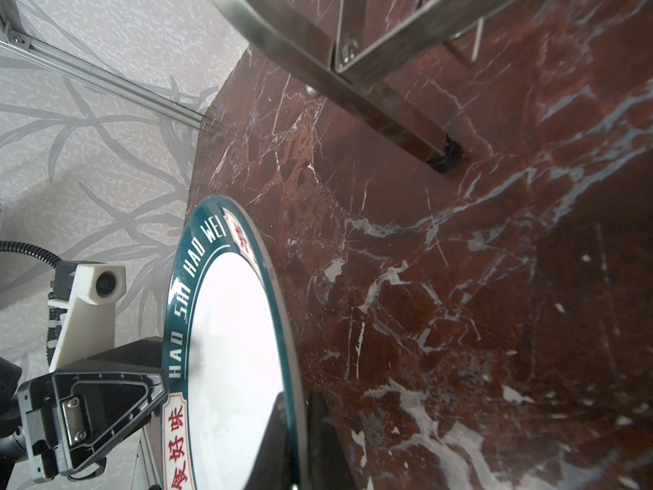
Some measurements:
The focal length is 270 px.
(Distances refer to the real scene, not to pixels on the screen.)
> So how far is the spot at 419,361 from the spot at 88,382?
0.214 meters
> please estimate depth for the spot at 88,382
0.171 meters
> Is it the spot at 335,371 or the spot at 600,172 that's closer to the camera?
the spot at 600,172
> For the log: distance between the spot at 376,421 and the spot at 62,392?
0.207 meters
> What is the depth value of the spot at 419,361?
0.148 meters
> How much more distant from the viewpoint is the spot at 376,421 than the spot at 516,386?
0.042 meters
